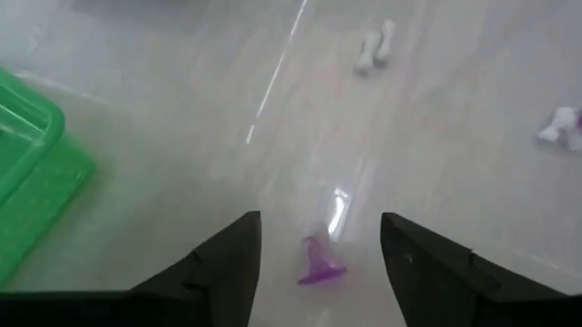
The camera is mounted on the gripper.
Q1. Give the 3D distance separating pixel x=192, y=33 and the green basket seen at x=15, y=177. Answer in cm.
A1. Approx. 11.1cm

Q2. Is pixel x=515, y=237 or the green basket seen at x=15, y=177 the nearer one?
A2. The green basket seen at x=15, y=177

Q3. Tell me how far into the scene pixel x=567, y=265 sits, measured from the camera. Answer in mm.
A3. Approx. 165mm

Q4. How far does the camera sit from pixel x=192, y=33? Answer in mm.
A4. Approx. 175mm

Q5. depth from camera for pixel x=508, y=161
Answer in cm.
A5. Approx. 17.5cm

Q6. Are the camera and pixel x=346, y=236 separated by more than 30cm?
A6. No

